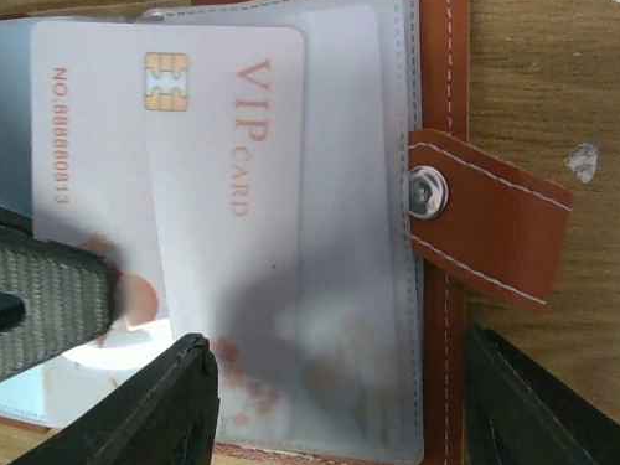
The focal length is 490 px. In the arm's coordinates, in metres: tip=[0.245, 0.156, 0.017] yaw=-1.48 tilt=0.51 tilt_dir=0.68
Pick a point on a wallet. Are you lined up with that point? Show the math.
Wallet: at (492, 239)
Going straight down, the gripper lands at: (339, 359)
Offset right in the picture ≈ 0.028 m
Offset up in the picture ≈ 0.026 m
Picture right, in the arm's axes = (cos(yaw), sin(yaw)) = (cos(-1.48), sin(-1.48)) = (0.091, -0.996)
Picture up, in the arm's axes = (-sin(yaw), cos(yaw)) = (0.996, 0.091)
Move = offset right × picture right + offset up × picture up = 0.028 × (0.091, -0.996) + 0.026 × (0.996, 0.091) = (0.028, -0.026) m
New position = tip + move = (0.245, 0.156) + (0.028, -0.026) = (0.273, 0.130) m
Length of the move = √(0.028² + (-0.026)²) = 0.038 m
Lined up (within 0.02 m)? 0.038 ≥ 0.02, so no
